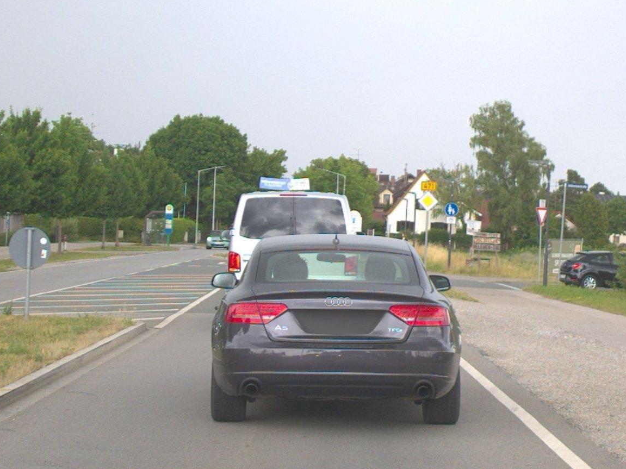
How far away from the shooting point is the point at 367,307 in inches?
497

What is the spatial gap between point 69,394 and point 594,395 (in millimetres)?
5100

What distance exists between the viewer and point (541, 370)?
68.1ft

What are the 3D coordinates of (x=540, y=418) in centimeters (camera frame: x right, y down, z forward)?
(178, 142, 1456)

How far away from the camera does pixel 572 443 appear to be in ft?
42.3

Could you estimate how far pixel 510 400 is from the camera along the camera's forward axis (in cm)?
1610

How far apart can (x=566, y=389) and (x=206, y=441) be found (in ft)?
21.8

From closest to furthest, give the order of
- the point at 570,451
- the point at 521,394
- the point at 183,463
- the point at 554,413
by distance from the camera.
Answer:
the point at 183,463 < the point at 570,451 < the point at 554,413 < the point at 521,394

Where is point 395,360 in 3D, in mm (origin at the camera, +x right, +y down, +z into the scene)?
(556, 839, 12547)

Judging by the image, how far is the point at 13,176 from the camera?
74.6 m

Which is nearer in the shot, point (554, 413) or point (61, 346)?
point (554, 413)

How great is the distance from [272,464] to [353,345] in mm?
1473

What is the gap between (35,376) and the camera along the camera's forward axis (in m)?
16.5

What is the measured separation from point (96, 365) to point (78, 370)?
4.07 ft

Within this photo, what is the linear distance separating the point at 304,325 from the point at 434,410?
1336 millimetres

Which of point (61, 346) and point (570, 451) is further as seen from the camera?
point (61, 346)

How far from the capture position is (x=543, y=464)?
11852 millimetres

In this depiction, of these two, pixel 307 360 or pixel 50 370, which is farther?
pixel 50 370

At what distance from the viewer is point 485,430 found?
1372 centimetres

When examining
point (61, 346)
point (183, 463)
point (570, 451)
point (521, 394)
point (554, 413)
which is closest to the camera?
point (183, 463)

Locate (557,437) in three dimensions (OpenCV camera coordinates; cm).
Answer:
(174, 144, 1332)

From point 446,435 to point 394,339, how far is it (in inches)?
36.7

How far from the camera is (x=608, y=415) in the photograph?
1592cm
